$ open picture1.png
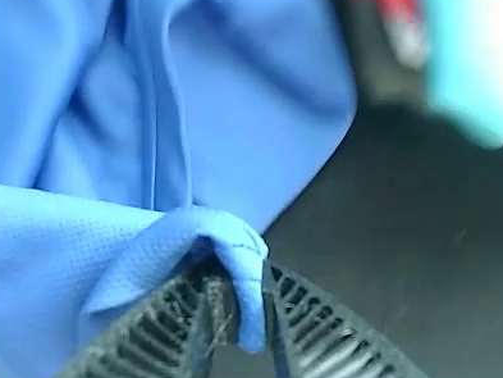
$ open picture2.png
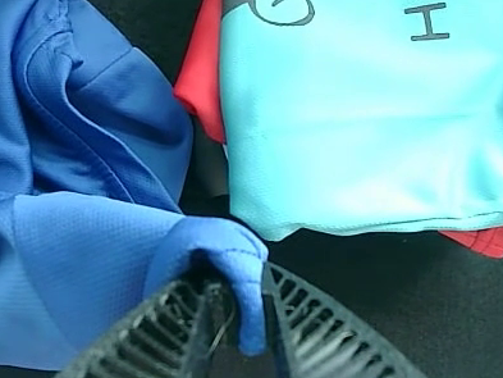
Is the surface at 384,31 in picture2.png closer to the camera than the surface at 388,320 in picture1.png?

No.

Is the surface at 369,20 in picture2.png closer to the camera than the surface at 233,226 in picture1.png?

No.

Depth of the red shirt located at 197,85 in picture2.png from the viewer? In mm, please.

244 mm.

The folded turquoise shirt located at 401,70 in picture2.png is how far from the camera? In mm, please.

248 mm.

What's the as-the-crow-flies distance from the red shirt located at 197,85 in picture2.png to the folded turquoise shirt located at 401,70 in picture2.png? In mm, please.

88 mm.

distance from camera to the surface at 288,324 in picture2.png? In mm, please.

107 mm.

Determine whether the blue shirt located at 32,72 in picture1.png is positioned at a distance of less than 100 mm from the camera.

No.

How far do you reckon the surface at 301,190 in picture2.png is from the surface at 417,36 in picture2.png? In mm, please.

92 mm.

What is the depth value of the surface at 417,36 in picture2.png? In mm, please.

254 mm.

